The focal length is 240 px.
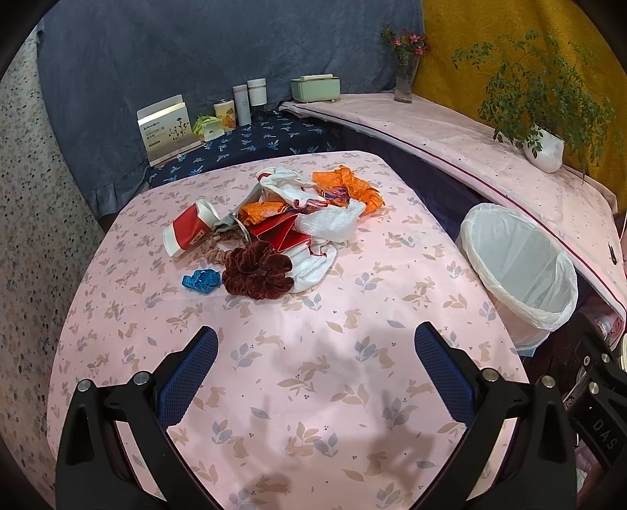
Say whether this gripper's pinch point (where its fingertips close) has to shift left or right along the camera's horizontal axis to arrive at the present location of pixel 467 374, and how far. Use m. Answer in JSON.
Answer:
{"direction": "right", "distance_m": 0.055}

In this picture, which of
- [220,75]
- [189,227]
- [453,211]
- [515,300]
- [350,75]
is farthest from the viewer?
[350,75]

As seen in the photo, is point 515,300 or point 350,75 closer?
point 515,300

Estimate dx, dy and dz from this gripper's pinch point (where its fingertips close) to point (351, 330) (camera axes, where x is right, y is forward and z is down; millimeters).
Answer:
(39, 112, 45)

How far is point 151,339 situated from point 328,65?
1.25 m

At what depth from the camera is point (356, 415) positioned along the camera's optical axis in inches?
7.07

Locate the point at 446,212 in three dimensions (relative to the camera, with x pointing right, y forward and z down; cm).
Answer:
(43.4, 69.9, -13.8)

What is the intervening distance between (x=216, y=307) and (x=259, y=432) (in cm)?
15.4

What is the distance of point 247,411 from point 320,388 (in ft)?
0.24

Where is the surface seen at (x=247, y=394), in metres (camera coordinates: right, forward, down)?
(-0.064, 0.198, 0.134)

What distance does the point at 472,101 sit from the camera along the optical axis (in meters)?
0.79

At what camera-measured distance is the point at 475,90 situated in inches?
28.70

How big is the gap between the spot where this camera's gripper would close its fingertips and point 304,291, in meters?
0.15

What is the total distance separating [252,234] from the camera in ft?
0.95

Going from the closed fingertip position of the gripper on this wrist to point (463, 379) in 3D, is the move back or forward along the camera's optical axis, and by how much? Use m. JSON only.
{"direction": "back", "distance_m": 0.066}

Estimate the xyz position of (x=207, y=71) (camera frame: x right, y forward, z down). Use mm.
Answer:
(-435, 702, -746)

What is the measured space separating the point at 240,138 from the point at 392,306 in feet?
2.66

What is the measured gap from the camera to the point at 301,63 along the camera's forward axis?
85.6 centimetres

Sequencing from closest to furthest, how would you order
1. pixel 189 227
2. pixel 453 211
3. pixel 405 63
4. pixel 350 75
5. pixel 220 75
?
pixel 189 227
pixel 453 211
pixel 220 75
pixel 405 63
pixel 350 75

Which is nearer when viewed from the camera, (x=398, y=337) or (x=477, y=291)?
(x=398, y=337)

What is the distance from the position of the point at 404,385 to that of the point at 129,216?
0.62m

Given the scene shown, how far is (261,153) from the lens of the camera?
713 mm

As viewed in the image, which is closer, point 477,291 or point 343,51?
point 477,291

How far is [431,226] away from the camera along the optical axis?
0.35 m

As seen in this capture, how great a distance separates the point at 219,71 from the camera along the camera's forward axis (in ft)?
2.39

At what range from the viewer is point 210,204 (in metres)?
0.35

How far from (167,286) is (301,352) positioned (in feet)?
0.69
